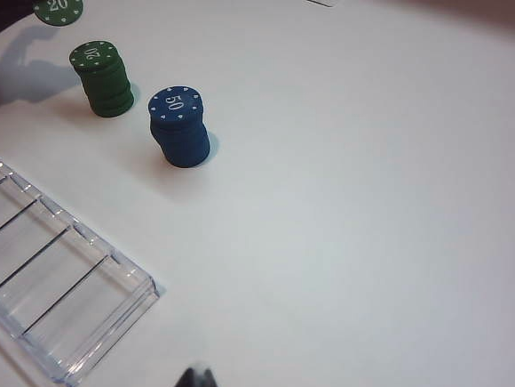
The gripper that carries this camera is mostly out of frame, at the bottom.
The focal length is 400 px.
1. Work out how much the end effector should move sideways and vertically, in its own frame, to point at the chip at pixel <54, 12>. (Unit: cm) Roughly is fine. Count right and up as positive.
[-14, 5]
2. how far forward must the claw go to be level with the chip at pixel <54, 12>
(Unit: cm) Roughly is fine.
29
